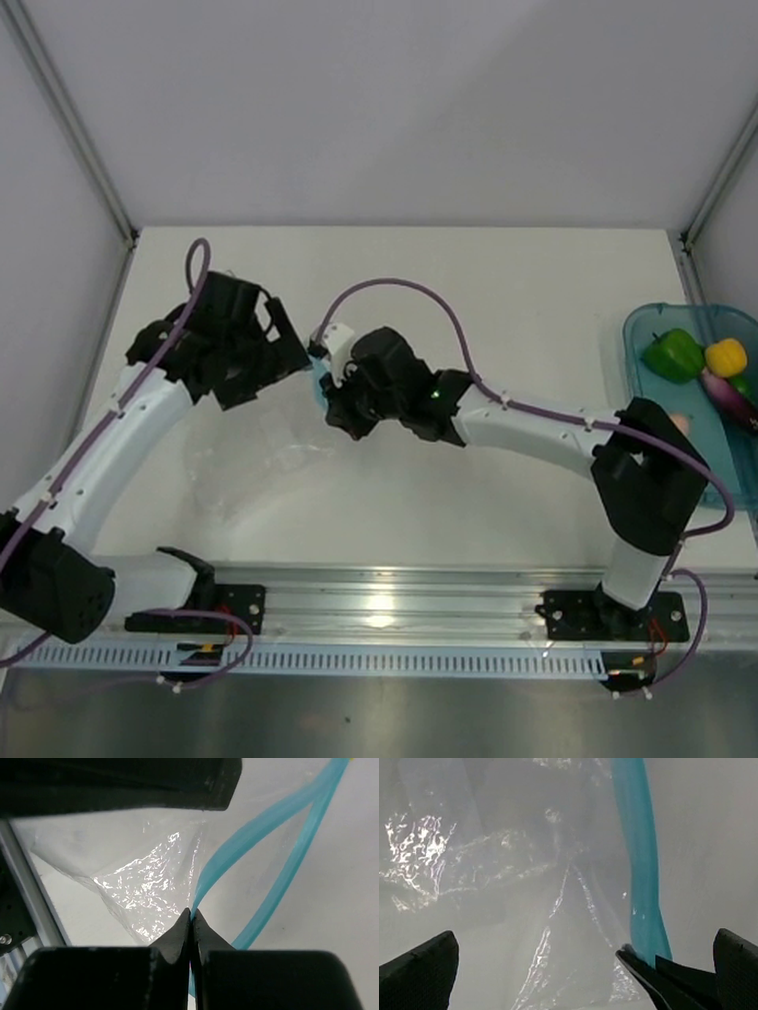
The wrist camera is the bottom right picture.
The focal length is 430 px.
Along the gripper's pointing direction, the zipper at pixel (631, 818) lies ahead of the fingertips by 18.4 centimetres.
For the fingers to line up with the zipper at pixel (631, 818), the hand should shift 3.7 centimetres to the right.
